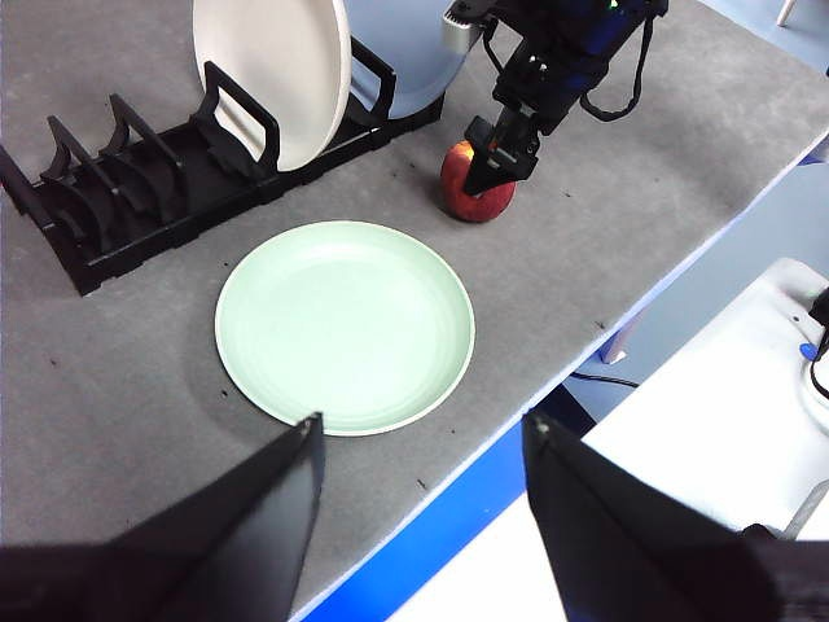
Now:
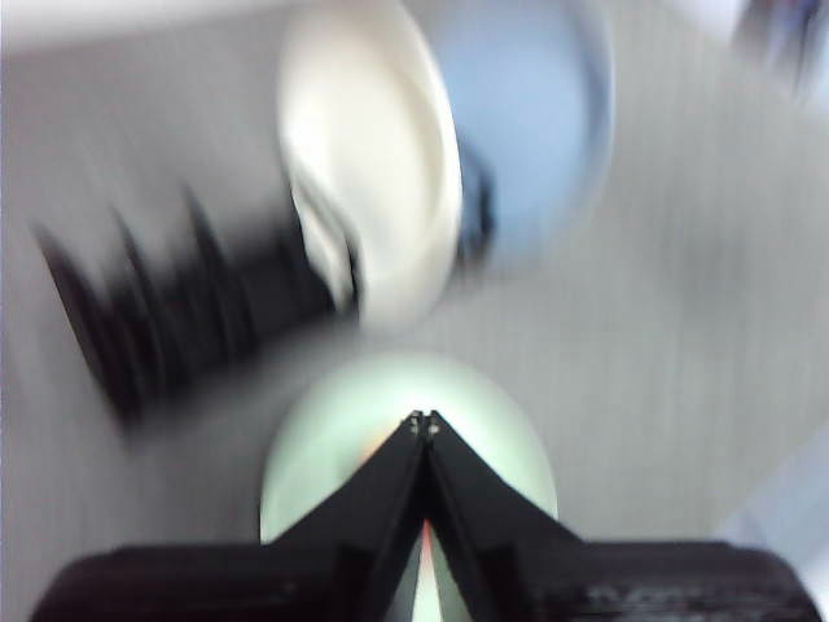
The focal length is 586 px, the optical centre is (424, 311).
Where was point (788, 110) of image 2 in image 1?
out of view
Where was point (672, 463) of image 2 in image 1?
[574, 264]
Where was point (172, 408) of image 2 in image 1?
[122, 264]
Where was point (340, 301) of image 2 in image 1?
[263, 159]
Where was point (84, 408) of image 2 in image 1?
[38, 273]
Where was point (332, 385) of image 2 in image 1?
[267, 234]
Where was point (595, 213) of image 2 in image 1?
[490, 76]
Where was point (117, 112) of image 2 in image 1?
[22, 28]
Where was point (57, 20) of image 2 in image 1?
out of view
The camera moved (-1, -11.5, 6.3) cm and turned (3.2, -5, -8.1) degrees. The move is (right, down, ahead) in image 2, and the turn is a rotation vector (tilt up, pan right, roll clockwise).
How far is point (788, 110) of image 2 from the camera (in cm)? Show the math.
Same point in image 1: out of view, so can't triangulate
Estimated depth ≈ 79.9 cm
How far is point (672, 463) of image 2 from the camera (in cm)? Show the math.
Same point in image 1: (574, 264)
Lens distortion: small
With the camera's turn undone = (574, 264) rotated by (-3.2, 5, 8.1) degrees = (632, 322)
Parallax in y = 322 − 463 = -141 px
Pixels from centre = 322 − 311 = 11 px
Depth = (focal length × move down − pixels from centre × move ahead) / parallax = (586 × (-11.5) − 11 × 6.3) / (-141) = (-6739 − 69.3) / (-141) = -6808.3 / (-141) = 48.3 cm
